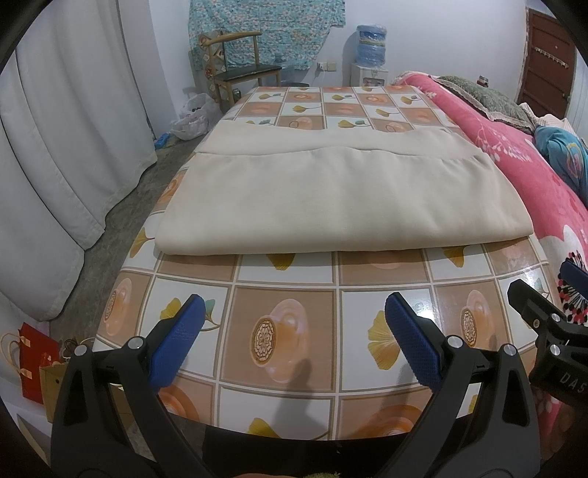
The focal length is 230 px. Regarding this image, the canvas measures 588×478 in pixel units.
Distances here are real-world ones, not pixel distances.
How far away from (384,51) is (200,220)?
2031 millimetres

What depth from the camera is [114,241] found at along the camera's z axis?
889mm

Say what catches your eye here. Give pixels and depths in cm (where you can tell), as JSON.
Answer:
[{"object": "table", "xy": [287, 291], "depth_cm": 20.3}, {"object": "water dispenser", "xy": [369, 55]}, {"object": "garment", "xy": [331, 199], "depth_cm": 21.9}, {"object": "chair", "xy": [243, 70], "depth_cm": 124.7}]

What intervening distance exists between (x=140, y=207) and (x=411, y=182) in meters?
1.270

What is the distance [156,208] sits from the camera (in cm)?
28.7

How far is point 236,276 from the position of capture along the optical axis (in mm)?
215

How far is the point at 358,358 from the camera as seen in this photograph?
161mm

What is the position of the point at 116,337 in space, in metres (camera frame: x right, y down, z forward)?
(-0.198, 0.114, 0.170)

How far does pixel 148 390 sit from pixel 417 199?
0.826ft

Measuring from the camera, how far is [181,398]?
0.141 metres

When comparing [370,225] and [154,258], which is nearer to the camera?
[370,225]

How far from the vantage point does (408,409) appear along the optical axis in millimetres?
127

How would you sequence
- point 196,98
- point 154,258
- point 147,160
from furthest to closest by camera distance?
point 196,98 > point 147,160 > point 154,258

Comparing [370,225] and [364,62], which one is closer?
[370,225]

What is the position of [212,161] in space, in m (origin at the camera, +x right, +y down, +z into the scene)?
(-0.113, -0.098, 0.282)

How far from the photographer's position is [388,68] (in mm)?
1474

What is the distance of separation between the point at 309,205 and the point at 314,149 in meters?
0.106

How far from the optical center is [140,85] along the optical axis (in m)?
1.128
